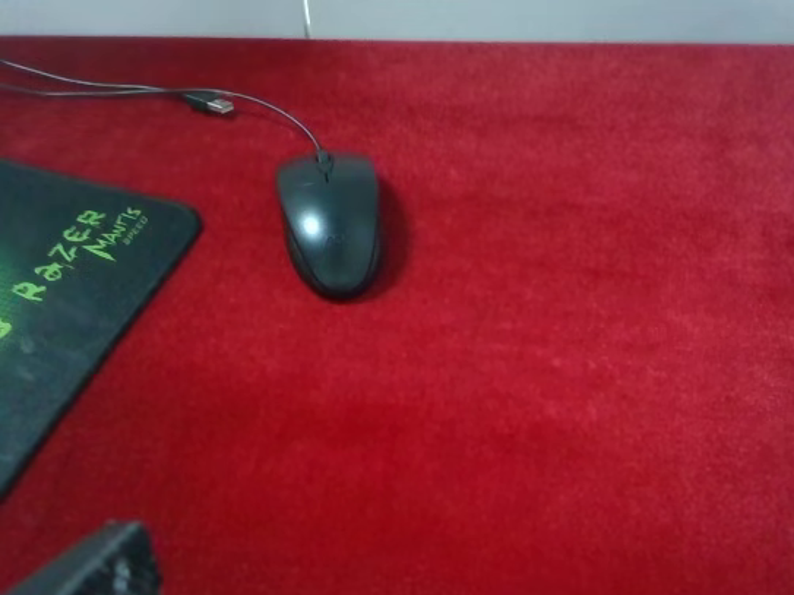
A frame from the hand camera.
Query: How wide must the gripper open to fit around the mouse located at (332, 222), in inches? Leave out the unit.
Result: 2.0
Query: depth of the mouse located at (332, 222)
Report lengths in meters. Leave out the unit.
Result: 0.475
